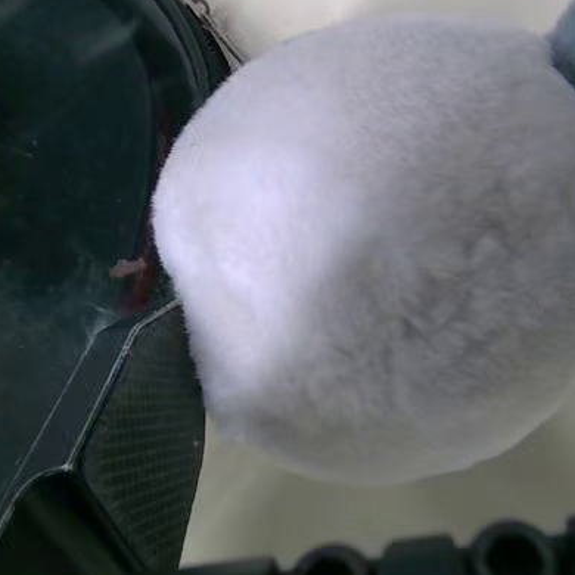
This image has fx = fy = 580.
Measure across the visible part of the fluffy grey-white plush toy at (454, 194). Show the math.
Real span ≈ 6.0 cm
Opposite edges: (418, 16), (506, 448)
Span in pixels = √((506 − 418)² + (448 − 16)²) = 441 px
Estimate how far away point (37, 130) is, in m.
0.13
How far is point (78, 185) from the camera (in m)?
0.12
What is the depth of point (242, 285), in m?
0.07
